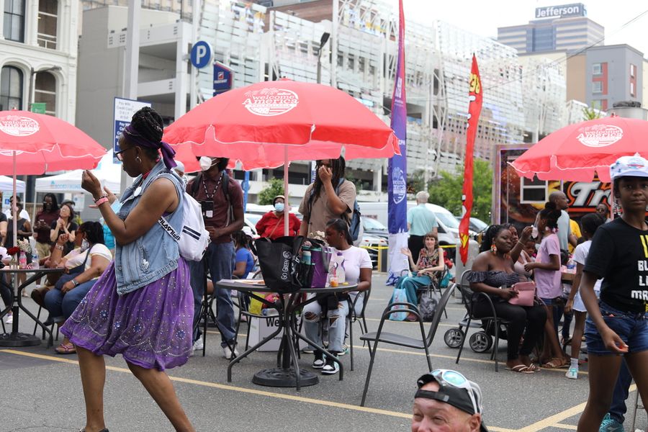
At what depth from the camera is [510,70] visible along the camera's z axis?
76.6 metres

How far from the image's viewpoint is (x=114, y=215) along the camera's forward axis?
4309 mm

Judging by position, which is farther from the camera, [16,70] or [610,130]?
[16,70]

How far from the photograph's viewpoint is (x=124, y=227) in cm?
435

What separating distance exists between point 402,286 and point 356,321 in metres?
0.94

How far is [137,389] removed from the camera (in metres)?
6.89

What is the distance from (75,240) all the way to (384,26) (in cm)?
6017

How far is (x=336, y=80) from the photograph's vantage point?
61250 millimetres

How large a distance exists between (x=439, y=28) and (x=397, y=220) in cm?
5636

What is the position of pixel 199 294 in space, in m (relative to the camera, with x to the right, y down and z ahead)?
(-1.31, 0.82, 8.45)

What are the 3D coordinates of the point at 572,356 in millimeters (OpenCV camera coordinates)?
(2381, 1344, 7730)

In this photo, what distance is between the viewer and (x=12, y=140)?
8.80m

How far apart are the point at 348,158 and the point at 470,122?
25.5 ft

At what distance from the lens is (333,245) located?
8.26 meters

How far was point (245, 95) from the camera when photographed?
757 cm

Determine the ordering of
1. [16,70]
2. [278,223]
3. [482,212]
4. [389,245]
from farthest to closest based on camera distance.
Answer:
[482,212] > [16,70] > [389,245] > [278,223]

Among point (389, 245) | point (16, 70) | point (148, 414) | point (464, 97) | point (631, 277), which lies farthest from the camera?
point (464, 97)

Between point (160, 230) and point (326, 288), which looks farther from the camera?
point (326, 288)

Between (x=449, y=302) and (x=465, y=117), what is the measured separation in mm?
59521

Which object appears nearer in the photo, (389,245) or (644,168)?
(644,168)

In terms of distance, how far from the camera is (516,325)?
8133mm

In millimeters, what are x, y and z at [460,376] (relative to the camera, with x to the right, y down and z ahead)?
(408, 479, 2410)

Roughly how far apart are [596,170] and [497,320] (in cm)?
422
